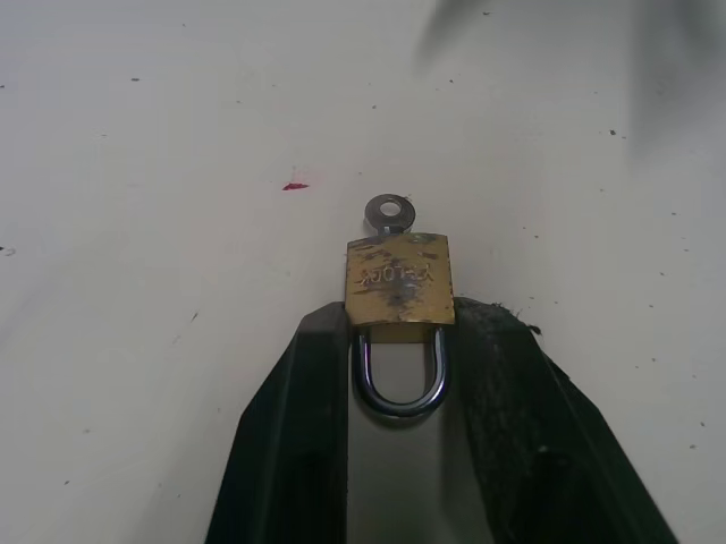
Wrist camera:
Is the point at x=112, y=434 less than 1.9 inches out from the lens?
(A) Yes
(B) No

B

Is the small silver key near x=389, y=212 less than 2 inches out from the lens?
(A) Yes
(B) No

B

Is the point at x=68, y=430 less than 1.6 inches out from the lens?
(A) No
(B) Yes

A

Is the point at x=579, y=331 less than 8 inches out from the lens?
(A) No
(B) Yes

B

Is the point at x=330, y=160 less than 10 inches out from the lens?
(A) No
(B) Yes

B

